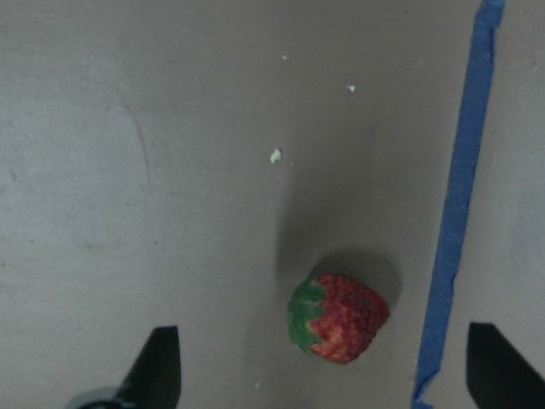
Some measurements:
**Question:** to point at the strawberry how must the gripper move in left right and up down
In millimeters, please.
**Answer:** Centering the claw on the strawberry means moving it 6 millimetres right and 5 millimetres up.

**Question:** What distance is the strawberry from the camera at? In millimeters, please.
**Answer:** The image puts the strawberry at a depth of 165 millimetres.

